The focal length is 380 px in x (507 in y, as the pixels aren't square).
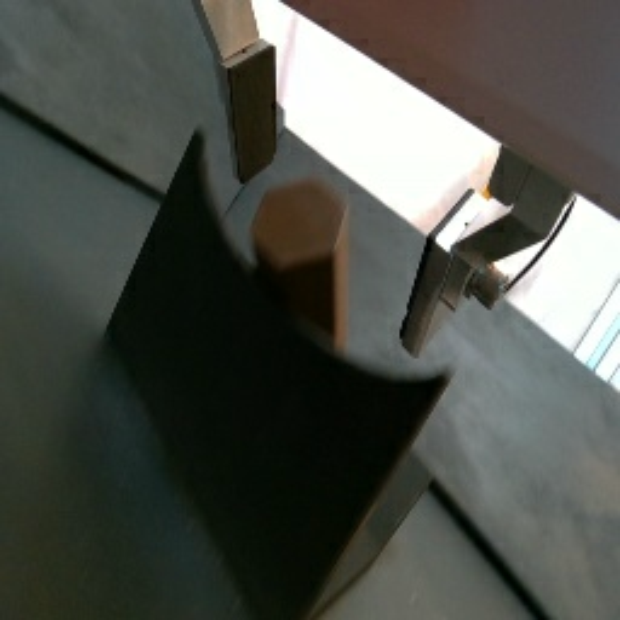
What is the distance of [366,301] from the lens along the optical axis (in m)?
0.398

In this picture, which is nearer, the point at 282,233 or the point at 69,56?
the point at 282,233

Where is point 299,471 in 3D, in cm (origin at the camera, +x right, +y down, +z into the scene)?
(-0.1, 3.4, 10.9)

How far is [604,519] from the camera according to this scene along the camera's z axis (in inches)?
11.29

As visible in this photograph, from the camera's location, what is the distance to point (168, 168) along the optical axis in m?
0.393

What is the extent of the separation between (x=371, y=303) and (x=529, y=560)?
210mm

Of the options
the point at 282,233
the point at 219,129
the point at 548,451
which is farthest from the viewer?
the point at 219,129

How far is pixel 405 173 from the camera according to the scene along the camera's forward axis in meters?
0.604

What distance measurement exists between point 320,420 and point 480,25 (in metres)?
0.078

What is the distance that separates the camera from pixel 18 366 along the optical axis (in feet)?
0.381

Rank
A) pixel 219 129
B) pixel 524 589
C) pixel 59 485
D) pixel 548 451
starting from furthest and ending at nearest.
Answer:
1. pixel 219 129
2. pixel 548 451
3. pixel 524 589
4. pixel 59 485

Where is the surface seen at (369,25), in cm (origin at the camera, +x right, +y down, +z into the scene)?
(1.4, -4.5, 7.9)

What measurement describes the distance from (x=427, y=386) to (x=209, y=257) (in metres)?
0.083

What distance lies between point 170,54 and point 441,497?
1.380 feet

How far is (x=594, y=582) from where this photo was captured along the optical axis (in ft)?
0.864

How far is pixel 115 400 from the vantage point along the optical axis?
135mm

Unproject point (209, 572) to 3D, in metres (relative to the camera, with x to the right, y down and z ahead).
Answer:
(-0.027, 0.057, 0.109)

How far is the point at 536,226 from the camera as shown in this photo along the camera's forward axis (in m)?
0.088

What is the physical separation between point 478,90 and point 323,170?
479 millimetres

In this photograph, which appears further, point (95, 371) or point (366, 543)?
point (366, 543)

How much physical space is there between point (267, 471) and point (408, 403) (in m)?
0.045

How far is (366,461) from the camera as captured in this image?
0.326 feet
